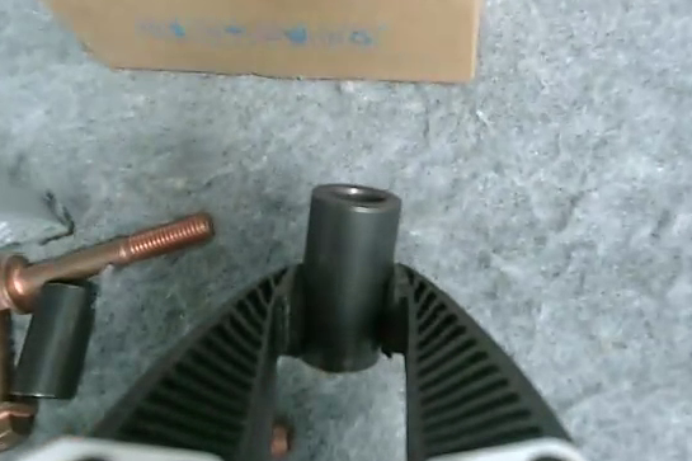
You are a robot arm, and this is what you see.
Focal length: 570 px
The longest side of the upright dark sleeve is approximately 4.1 cm.
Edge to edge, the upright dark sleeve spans 1.9 cm.
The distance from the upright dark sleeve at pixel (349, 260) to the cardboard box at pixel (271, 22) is 10.6 cm.
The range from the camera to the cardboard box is 19.3 cm.
